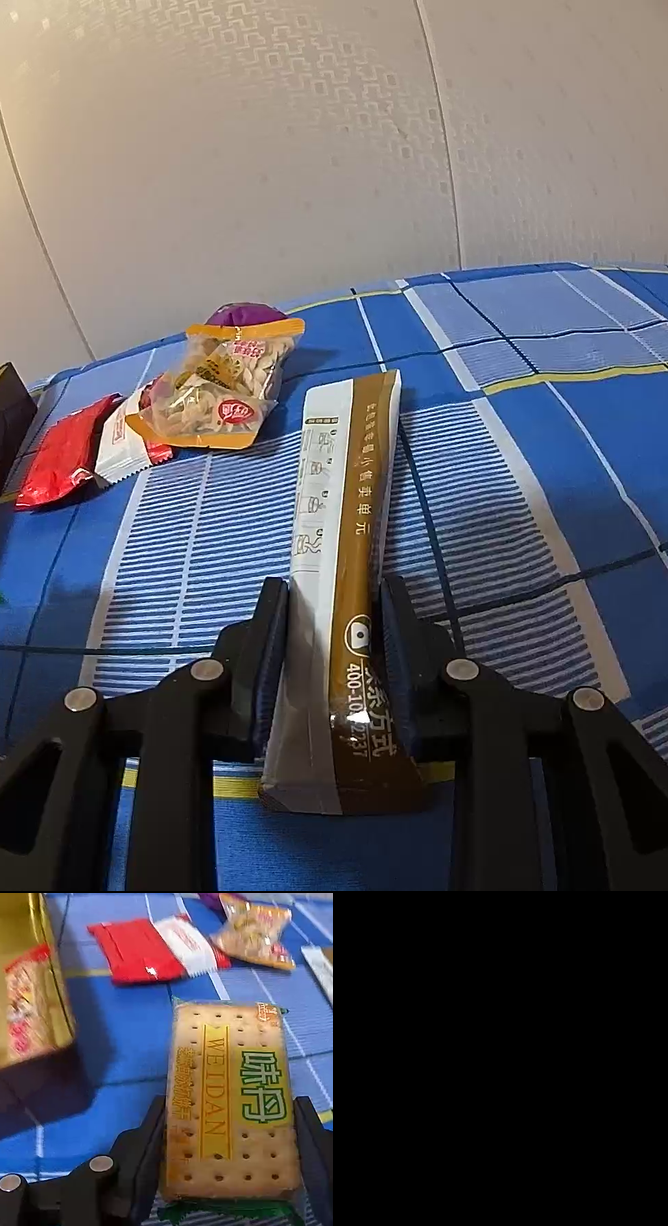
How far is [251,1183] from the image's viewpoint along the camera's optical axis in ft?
0.308

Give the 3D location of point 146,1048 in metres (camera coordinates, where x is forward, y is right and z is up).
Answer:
(0.206, -0.013, 0.007)

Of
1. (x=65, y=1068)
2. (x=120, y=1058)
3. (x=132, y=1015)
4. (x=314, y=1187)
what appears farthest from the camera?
(x=132, y=1015)

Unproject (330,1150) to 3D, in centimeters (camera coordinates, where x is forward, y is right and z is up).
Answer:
(7.8, 4.4, -2.7)

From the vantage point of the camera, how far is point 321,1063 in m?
0.205

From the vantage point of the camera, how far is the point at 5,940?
275mm

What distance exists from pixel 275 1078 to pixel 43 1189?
88mm

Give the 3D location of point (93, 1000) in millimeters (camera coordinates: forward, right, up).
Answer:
(233, -56, 43)

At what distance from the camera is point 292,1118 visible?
104 mm

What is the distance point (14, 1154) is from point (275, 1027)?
14.6 cm

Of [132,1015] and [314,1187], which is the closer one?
[314,1187]

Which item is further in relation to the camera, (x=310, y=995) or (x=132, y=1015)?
(x=310, y=995)

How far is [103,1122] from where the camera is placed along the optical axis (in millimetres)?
170

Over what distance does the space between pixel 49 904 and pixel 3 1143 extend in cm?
28.3

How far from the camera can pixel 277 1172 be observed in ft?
0.311

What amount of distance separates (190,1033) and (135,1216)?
0.078 m

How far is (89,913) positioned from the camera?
31.7 cm

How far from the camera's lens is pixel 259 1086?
0.369 feet

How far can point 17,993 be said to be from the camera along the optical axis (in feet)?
0.609

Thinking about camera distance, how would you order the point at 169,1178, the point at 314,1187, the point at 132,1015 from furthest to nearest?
the point at 132,1015 → the point at 169,1178 → the point at 314,1187

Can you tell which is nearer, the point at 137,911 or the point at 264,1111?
the point at 264,1111

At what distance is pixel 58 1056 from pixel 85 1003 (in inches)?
4.16

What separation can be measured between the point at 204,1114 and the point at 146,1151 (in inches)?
1.12
